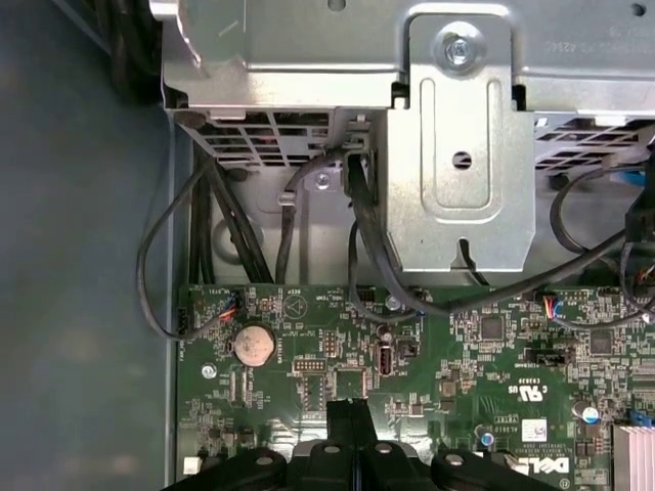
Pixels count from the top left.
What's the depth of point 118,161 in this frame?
15.0 cm.

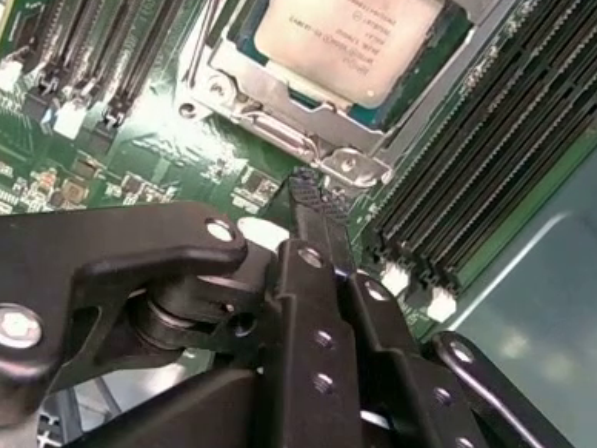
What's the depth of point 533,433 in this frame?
10.6 cm.

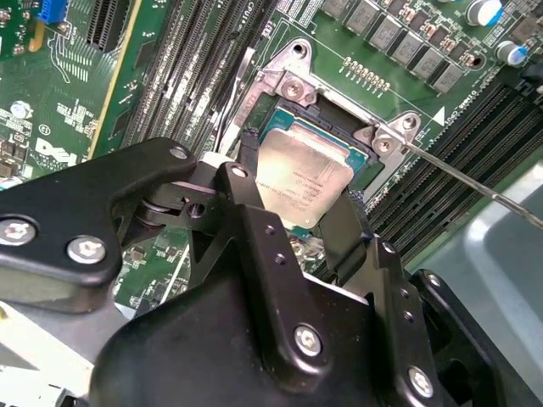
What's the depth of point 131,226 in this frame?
9.7 cm.

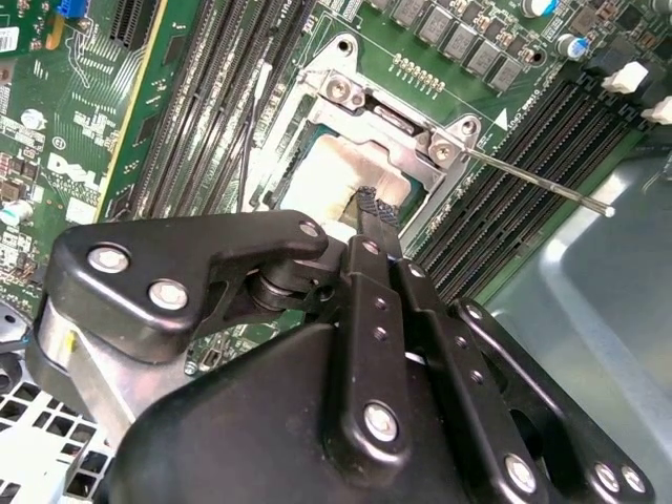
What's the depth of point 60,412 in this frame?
24.4 cm.

